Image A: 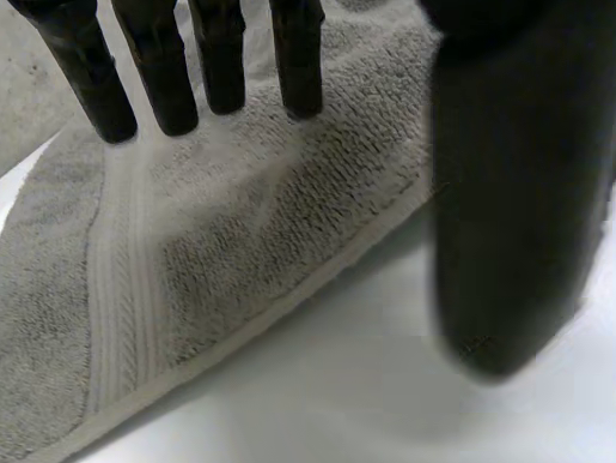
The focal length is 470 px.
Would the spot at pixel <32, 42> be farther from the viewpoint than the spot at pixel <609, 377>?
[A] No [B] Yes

[B] Yes

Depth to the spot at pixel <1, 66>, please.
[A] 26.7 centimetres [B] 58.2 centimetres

[B] 58.2 centimetres

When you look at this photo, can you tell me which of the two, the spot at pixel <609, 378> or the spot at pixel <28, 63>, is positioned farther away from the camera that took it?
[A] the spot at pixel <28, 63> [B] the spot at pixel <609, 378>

[A] the spot at pixel <28, 63>

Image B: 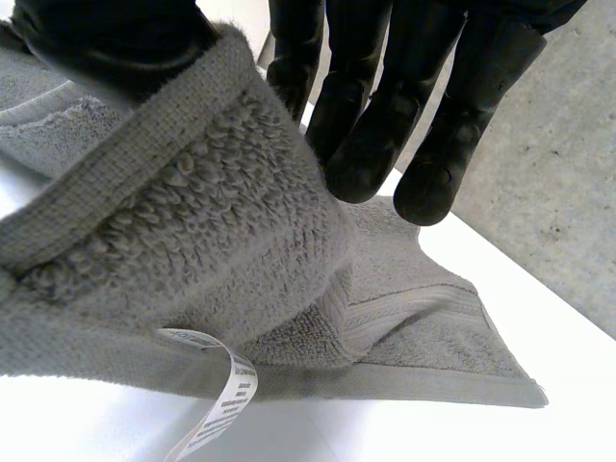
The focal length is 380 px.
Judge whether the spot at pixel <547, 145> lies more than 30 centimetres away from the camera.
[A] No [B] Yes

[B] Yes

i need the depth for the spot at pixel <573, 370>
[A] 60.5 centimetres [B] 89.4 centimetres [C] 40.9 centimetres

[C] 40.9 centimetres

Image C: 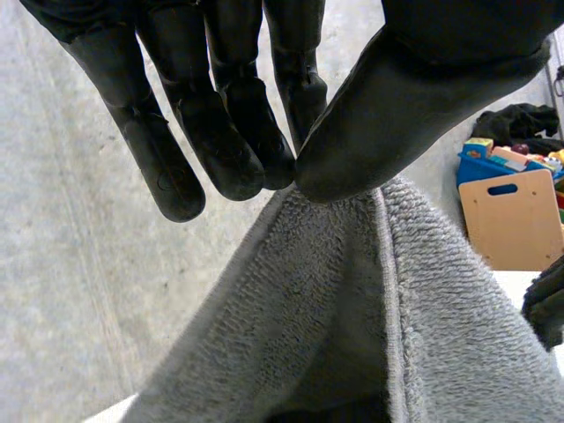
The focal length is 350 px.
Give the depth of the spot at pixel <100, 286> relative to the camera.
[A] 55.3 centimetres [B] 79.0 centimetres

[A] 55.3 centimetres

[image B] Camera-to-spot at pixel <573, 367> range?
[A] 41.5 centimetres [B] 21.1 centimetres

[A] 41.5 centimetres

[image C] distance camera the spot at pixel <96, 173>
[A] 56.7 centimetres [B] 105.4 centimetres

[A] 56.7 centimetres

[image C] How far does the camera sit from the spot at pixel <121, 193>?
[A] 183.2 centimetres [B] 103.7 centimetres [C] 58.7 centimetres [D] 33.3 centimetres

[C] 58.7 centimetres

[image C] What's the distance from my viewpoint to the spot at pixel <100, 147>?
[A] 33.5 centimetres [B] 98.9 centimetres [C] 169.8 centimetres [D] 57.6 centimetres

[D] 57.6 centimetres

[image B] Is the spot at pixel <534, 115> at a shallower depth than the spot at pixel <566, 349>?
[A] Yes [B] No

[B] No

